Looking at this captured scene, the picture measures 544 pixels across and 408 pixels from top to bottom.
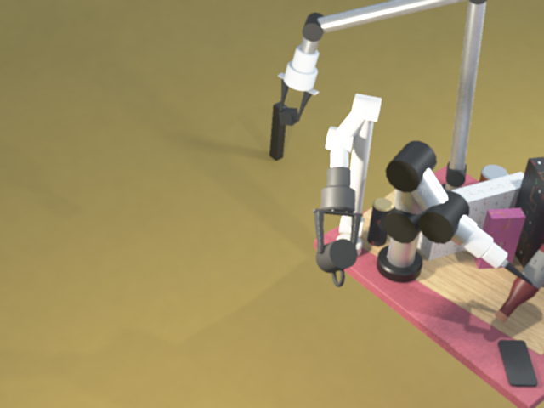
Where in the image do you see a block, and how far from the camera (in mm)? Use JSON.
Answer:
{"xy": [288, 116], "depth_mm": 2751}

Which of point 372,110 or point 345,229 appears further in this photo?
point 345,229

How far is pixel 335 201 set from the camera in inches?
87.86

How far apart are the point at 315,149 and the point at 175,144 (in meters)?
0.571

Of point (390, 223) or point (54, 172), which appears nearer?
point (390, 223)

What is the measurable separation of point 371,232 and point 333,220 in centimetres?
106.2

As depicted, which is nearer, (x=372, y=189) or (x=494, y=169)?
(x=494, y=169)

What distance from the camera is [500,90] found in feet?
14.639

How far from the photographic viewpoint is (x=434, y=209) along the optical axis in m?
2.331

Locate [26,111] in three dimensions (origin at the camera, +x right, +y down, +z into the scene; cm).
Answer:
(-102.0, -38.4, 410.9)

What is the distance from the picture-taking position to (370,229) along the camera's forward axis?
8.653 feet

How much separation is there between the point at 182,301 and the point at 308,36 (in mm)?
1135

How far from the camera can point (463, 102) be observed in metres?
2.604

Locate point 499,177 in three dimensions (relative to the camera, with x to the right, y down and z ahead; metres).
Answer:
(0.633, -0.075, 2.750)

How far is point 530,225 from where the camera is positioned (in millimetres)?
2564

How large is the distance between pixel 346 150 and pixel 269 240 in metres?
1.350

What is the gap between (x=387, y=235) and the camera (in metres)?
2.648

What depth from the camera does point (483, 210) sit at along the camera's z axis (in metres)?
2.595

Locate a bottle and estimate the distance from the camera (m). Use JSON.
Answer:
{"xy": [524, 287], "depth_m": 2.364}
